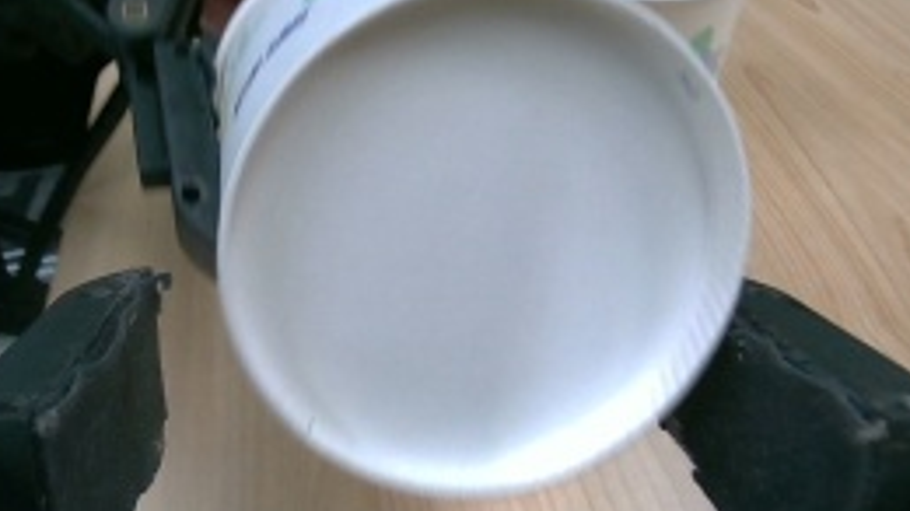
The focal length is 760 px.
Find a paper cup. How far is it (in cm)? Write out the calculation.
Position in the image: (484, 197)
Opposite edges: (222, 218), (747, 218)
Span in pixels = 747 - 222 = 525 px
True span ~ 5.6 cm
Depth = focal length * true span / span in pixels = 760 * 5.6 / 525 = 8.1 cm
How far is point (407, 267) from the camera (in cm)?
8.2
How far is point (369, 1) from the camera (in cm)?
7.2
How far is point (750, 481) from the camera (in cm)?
7.9
